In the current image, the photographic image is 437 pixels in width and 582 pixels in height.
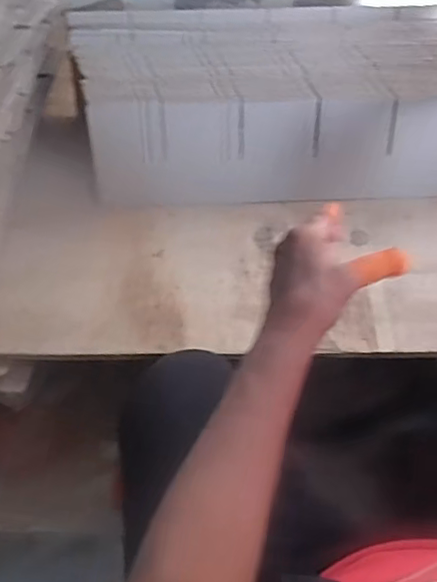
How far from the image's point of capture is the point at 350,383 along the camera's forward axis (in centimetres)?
78.4

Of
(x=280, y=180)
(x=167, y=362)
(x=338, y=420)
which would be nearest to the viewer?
(x=167, y=362)

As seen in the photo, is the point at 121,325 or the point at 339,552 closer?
the point at 339,552

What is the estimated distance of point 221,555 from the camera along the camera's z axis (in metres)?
0.307

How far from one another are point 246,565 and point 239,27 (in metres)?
0.737

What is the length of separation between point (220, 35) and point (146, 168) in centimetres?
22.0

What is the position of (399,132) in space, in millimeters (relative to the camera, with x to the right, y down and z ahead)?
(235, -206, 756)

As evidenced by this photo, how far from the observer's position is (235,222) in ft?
2.533

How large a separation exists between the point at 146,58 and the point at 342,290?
1.660ft

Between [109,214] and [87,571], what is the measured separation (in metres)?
0.493

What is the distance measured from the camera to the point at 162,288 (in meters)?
0.708

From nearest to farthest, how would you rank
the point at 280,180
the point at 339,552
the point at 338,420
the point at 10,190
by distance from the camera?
the point at 339,552, the point at 10,190, the point at 280,180, the point at 338,420

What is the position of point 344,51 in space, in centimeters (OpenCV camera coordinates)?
(17.4, -33.1, 81.0)

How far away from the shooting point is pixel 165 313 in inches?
26.90

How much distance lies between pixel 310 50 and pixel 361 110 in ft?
0.447

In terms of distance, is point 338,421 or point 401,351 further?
point 338,421

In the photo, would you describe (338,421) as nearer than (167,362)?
No

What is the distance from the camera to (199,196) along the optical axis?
802mm

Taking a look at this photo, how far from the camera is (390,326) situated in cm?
66.9

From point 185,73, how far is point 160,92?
0.173 feet

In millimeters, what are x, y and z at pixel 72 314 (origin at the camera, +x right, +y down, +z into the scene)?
(-167, 28, 680)

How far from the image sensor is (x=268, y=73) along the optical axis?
30.33 inches

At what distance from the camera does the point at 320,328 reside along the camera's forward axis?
0.399 m
